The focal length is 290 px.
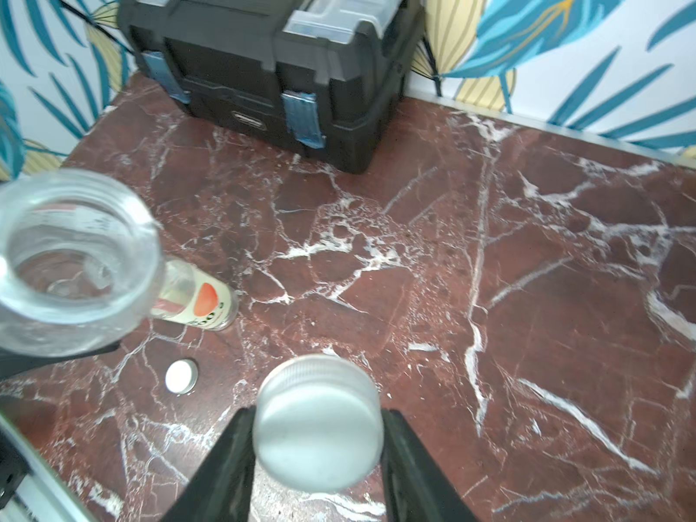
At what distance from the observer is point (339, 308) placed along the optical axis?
0.40m

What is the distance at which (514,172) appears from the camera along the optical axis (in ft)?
1.44

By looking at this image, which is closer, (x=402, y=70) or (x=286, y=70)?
(x=286, y=70)

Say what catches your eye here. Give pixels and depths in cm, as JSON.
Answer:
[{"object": "white cap", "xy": [318, 420], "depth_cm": 8.6}]

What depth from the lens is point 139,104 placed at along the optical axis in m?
0.57

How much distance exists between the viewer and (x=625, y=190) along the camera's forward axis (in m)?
0.42

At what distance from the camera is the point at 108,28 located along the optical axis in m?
0.58

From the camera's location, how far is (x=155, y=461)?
1.169 feet

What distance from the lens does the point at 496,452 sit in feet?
1.10

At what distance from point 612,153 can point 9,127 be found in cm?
100.5

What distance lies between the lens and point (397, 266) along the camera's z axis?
0.41 meters

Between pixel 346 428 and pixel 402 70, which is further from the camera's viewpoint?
pixel 402 70

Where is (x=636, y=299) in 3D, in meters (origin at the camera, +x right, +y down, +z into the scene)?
(0.327, 0.041, 0.373)

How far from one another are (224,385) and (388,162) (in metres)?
0.38

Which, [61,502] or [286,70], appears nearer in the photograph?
[286,70]

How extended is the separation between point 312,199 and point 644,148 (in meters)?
0.46

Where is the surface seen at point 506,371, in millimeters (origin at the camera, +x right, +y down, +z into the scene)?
(179, 118, 360)

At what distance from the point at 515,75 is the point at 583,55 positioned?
0.07 m
